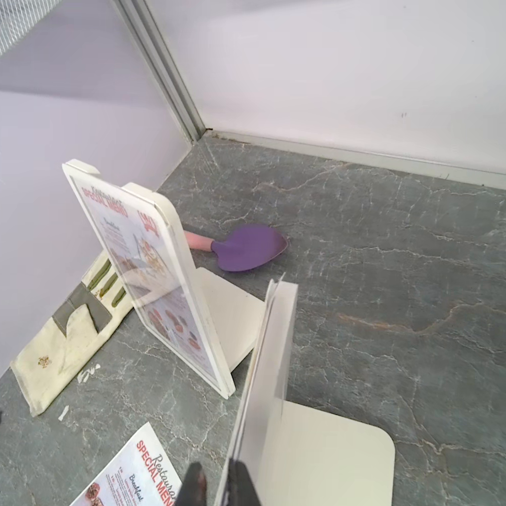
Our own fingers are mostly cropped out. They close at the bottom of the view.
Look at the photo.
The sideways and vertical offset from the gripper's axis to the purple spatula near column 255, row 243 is 52 millimeters right and 54 millimeters down.
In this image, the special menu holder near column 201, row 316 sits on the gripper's left.
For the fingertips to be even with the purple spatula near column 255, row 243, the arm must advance 355 millimeters.
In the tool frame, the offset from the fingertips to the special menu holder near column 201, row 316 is 10 millimeters left, 49 millimeters down and 171 millimeters forward.
